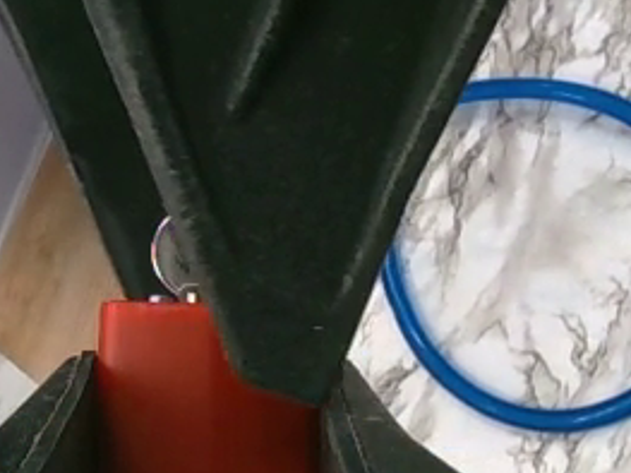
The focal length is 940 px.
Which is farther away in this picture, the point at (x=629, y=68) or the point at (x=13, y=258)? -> The point at (x=13, y=258)
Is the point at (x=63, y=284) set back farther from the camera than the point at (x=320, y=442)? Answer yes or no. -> Yes
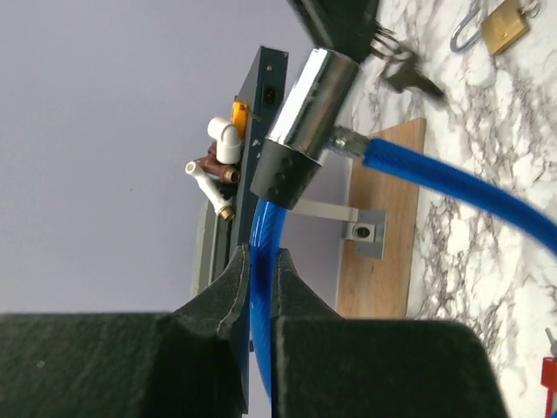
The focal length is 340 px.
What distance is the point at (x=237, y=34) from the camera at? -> 80.1 cm
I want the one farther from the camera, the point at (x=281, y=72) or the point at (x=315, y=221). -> The point at (x=315, y=221)
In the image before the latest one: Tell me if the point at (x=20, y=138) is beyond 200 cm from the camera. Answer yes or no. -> No
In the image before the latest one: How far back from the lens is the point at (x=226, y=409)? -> 13.3 cm
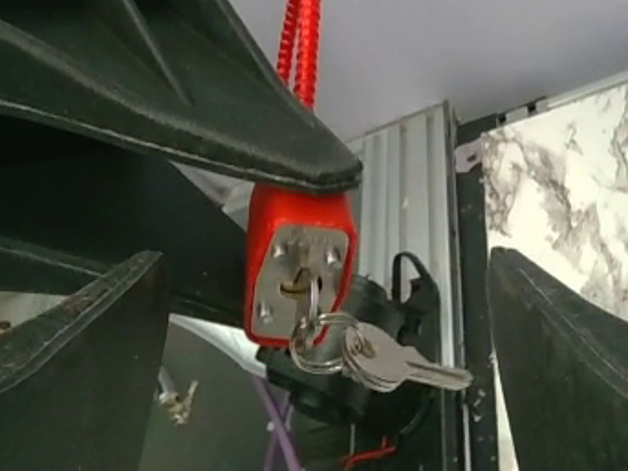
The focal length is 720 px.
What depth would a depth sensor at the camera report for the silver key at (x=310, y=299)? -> 14.6 cm
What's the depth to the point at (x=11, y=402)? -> 8.2 cm
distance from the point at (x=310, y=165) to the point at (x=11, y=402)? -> 7.2 cm
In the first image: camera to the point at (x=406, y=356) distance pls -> 54.5 cm
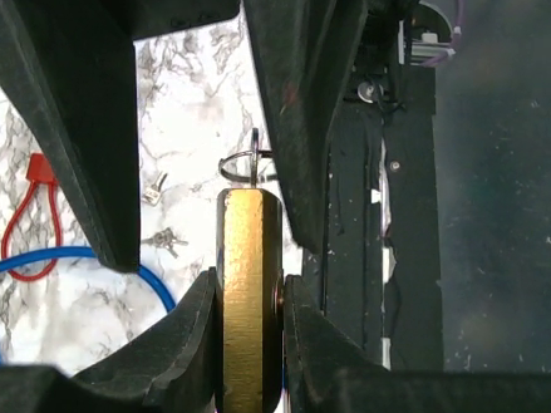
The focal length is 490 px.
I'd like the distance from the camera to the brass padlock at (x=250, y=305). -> 10.3 cm
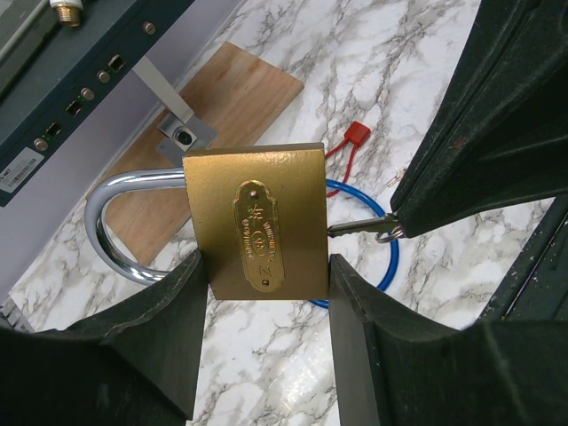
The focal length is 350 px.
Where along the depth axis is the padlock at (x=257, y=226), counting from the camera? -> 12.7 cm
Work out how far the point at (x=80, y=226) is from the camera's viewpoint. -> 69.9 cm
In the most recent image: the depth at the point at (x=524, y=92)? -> 9.1 cm
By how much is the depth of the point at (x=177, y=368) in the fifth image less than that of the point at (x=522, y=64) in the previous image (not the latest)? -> 52.5 cm
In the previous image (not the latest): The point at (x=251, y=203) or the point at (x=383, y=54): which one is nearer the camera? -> The point at (x=251, y=203)
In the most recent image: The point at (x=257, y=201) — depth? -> 12.3 cm
